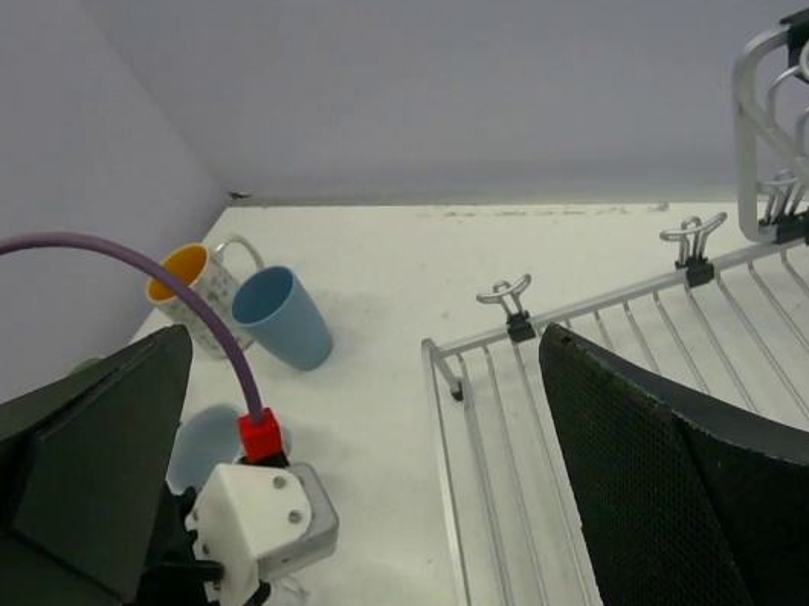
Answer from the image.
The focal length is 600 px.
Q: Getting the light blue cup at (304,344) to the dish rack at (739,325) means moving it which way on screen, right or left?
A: right
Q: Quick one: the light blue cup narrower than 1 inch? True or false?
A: false
